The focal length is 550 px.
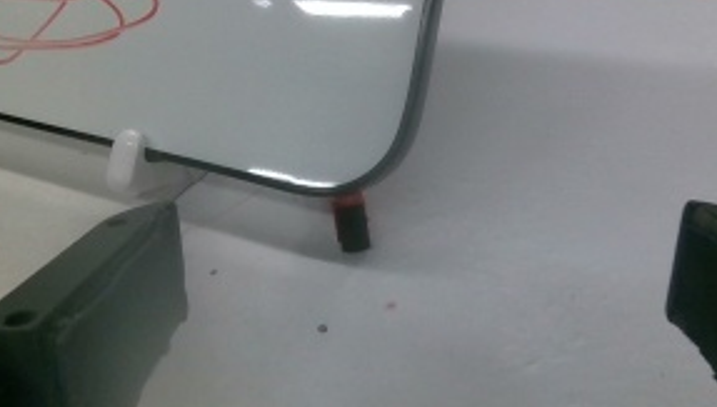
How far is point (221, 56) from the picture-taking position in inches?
7.28

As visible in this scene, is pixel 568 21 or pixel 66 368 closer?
pixel 66 368

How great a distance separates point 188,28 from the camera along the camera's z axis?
19.0 cm

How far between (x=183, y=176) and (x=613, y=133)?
0.180 metres

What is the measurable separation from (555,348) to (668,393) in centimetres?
3.1

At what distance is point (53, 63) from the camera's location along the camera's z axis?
21.5cm

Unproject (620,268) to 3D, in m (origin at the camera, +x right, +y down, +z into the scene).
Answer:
(0.087, 0.021, 0.177)

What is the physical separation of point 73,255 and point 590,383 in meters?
0.134

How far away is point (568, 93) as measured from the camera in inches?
9.83

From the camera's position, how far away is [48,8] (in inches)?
8.54

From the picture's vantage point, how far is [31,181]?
0.772 ft

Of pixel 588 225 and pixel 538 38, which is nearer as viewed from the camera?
pixel 588 225

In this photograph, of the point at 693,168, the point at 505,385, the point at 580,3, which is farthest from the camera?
the point at 580,3

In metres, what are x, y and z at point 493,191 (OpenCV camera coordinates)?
(0.052, -0.005, 0.208)

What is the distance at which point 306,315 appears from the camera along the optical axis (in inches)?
6.87

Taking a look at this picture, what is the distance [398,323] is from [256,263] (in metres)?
0.055

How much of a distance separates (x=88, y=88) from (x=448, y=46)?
17.6 cm

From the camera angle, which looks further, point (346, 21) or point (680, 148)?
point (680, 148)

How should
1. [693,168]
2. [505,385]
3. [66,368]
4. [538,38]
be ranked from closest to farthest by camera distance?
[66,368] < [505,385] < [693,168] < [538,38]

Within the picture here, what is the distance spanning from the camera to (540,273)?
0.586ft

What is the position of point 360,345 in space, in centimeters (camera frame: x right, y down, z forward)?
(0.1, 4.3, 16.5)

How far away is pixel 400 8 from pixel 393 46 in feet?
0.038

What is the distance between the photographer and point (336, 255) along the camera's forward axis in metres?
0.191
